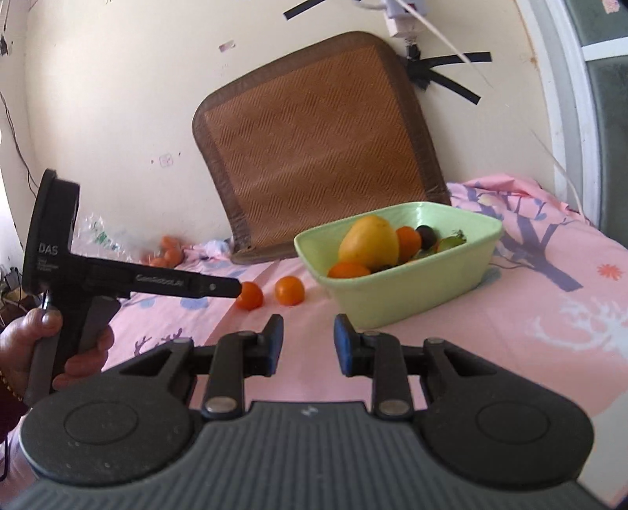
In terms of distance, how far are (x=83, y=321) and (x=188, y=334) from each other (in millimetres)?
139

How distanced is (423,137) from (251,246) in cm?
35.6

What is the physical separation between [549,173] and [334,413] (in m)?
0.590

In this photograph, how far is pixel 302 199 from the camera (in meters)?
0.499

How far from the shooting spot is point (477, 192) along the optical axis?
0.401m

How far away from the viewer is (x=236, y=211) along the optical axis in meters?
0.543

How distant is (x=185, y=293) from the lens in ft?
0.640

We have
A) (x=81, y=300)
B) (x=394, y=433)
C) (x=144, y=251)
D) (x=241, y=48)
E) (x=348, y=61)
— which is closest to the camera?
(x=394, y=433)

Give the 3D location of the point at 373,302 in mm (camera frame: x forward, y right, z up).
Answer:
(203, 48, -36)

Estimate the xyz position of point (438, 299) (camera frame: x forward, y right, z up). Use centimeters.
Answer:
(21.8, 10.6, -3.9)

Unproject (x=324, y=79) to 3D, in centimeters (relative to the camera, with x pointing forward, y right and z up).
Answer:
(41.2, 2.8, 27.6)

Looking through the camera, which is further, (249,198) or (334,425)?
(249,198)

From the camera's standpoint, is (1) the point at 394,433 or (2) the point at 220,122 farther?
(2) the point at 220,122

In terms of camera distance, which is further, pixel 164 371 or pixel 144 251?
pixel 144 251

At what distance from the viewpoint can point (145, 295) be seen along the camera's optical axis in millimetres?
422

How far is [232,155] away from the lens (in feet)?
1.640

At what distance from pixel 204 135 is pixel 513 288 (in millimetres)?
529

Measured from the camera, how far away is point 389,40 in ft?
1.231

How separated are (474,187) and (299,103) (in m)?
0.324

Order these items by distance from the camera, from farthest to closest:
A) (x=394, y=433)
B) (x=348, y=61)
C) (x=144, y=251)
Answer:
1. (x=144, y=251)
2. (x=348, y=61)
3. (x=394, y=433)

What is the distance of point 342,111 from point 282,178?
0.501 feet

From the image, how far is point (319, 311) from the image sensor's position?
0.872 feet

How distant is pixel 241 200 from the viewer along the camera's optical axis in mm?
529
